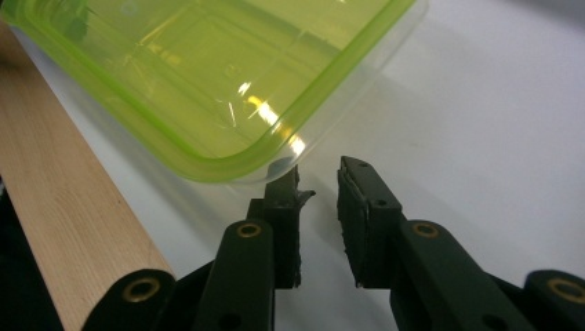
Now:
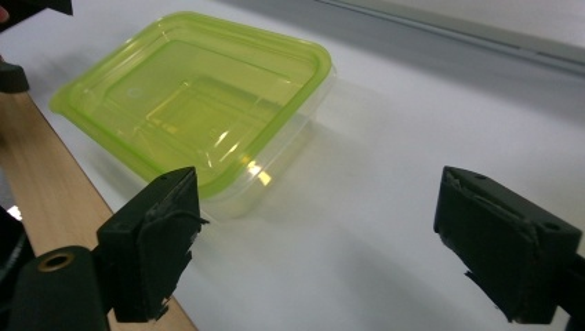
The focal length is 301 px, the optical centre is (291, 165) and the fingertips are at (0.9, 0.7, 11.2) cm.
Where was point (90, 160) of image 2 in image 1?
[71, 92]
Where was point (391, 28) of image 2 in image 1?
out of view
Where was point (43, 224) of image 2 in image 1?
[20, 168]
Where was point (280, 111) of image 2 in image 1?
[337, 57]
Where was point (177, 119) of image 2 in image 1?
[181, 46]
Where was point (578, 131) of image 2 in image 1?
out of view
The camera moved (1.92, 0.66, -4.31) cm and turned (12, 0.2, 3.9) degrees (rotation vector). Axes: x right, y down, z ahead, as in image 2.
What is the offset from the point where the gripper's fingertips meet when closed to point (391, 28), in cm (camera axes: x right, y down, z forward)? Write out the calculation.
Match in image 1: out of view, so can't triangulate
Depth by eye ≈ 24.1 cm
Right of the camera = (x − centre x) × depth / focal length = (391 − 291) × 24.1 / 301 = 8.0 cm
Down from the camera = (y − centre y) × depth / focal length = (28 − 165) × 24.1 / 301 = -11.0 cm
Offset = (right, down, depth) − fingertips = (8.0, -11.0, 24.1) − (0.9, 0.7, 11.2) = (7.1, -11.7, 12.9) cm
Between the fingers? no
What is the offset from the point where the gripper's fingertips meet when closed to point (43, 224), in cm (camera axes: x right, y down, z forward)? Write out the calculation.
Match in image 1: (20, 168)
Lens distortion: small
With the camera's turn undone = (20, 168) rotated by (-12, -0.2, -3.9) degrees = (13, 252)
Disparity in x = 13 − 43 = -30 px
Pixels from centre = 13 − 291 = -278 px
Depth = (focal length × move right − pixels from centre × move ahead) / disparity = (301 × 1.92 − (-278) × (-4.31)) / (-30) = (577.92 − 1198.18) / (-30) = -620.26 / (-30) = 20.7 cm
Right of the camera ≈ -17.3 cm
Down from the camera ≈ 4.1 cm
Offset = (right, down, depth) − fingertips = (-17.3, 4.1, 20.7) − (0.9, 0.7, 11.2) = (-18.2, 3.4, 9.5) cm
Between the fingers? no
